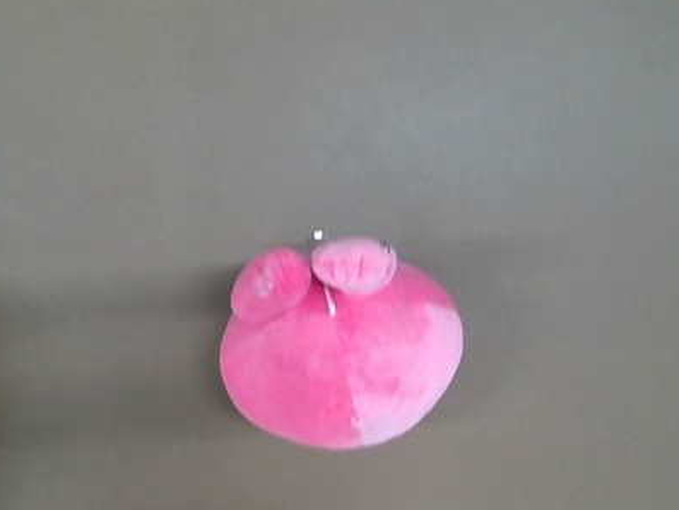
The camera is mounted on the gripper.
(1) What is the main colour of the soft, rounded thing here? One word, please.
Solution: Pink
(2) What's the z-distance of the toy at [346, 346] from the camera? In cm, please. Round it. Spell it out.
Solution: Forty-five centimetres
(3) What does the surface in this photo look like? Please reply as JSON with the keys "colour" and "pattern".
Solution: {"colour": "grey", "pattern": "plain"}
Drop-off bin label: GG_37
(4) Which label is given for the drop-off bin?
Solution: The drop-off bin label is GG_37.
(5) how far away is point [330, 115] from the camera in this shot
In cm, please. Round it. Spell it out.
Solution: Fifty-eight centimetres
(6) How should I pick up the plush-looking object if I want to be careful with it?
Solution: Squeeze gently around its rounded body.
